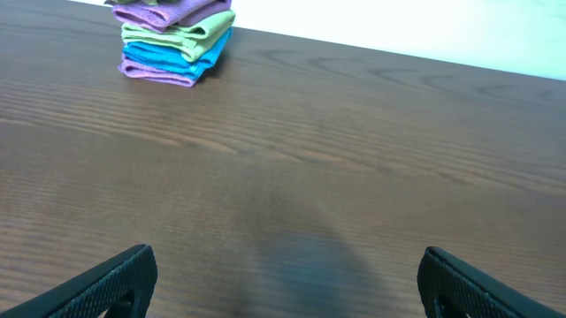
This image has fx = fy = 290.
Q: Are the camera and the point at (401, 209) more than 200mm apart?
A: Yep.
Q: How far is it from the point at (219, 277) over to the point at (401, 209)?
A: 189mm.
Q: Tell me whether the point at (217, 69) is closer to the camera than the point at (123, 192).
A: Nope.
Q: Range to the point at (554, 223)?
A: 311mm.
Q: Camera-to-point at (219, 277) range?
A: 220mm.
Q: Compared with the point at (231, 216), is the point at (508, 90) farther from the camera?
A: Yep.
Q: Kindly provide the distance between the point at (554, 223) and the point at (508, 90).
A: 326mm.
